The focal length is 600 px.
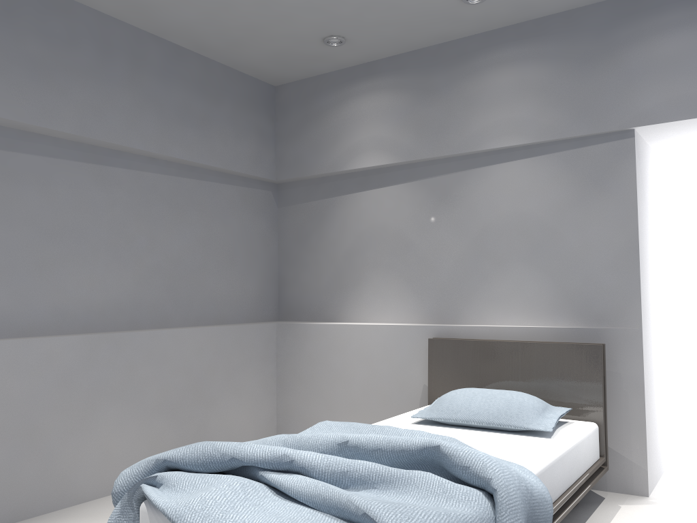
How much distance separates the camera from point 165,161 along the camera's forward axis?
3.97m

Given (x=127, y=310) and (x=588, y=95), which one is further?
(x=127, y=310)

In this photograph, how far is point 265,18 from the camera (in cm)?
360

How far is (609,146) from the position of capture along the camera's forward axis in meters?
3.41

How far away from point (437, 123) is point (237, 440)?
2515 mm

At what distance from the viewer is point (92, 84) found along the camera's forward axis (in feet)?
11.2

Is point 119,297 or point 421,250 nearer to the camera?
point 119,297

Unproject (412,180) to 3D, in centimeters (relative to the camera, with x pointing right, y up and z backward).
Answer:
(44, 55, -414)

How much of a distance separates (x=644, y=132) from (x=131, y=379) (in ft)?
10.7

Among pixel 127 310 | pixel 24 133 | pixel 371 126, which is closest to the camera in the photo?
pixel 24 133

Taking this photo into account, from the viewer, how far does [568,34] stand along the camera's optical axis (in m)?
3.53

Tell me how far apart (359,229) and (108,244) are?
171cm

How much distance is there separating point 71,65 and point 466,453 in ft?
9.47

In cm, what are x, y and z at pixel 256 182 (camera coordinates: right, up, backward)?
(-71, 61, -467)

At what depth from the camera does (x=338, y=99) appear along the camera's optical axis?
4.42 m

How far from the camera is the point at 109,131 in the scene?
350 cm

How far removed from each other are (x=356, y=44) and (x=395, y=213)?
45.4 inches

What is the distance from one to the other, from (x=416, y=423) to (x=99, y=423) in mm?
1745

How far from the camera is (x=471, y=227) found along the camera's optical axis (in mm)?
3881

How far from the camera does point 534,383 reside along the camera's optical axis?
11.1 feet

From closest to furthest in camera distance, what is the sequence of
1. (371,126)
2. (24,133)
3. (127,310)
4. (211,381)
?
1. (24,133)
2. (127,310)
3. (211,381)
4. (371,126)

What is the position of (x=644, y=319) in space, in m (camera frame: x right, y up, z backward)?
(1.64, -0.32, -3.34)

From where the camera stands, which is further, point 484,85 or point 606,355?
point 484,85
